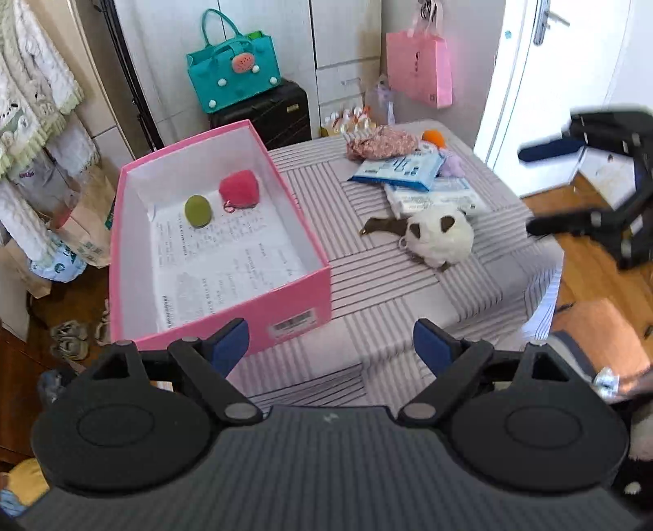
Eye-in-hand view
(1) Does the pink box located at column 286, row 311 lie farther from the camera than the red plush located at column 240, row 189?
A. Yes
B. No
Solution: B
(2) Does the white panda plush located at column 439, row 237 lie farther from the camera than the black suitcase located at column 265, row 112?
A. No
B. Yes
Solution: A
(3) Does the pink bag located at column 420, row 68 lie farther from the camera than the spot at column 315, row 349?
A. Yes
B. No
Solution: A
